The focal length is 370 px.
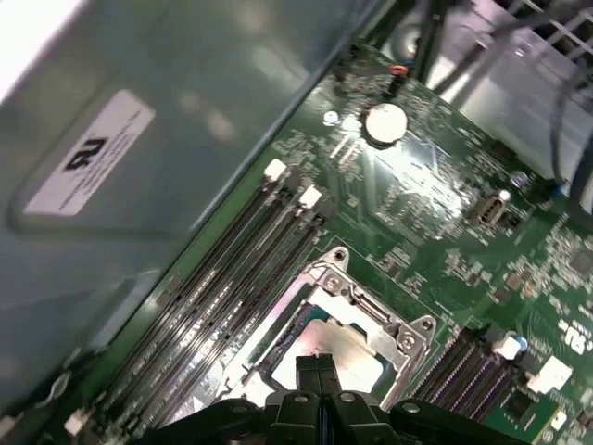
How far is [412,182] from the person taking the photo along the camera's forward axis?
7.34 inches

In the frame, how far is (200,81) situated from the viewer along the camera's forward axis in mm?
93

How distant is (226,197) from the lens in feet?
0.607

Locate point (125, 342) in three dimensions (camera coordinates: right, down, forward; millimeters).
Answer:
(-84, 58, 182)

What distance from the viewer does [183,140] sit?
10.8 centimetres

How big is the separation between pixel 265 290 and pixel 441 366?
0.094 meters

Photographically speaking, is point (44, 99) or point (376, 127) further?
point (376, 127)

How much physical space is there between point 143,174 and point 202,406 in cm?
13.2

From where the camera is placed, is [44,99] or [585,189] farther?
[585,189]

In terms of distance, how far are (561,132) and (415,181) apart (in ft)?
0.303

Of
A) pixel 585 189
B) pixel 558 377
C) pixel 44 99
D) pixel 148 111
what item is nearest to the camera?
pixel 44 99

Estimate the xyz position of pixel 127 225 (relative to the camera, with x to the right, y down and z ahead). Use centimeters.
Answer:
(-5.2, 0.0, 11.4)

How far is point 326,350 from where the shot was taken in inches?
6.90

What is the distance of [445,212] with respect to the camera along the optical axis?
186mm

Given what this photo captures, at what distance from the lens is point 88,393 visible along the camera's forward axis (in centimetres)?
18.0

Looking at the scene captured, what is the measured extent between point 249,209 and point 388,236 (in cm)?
7.1

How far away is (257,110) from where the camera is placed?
0.483 ft
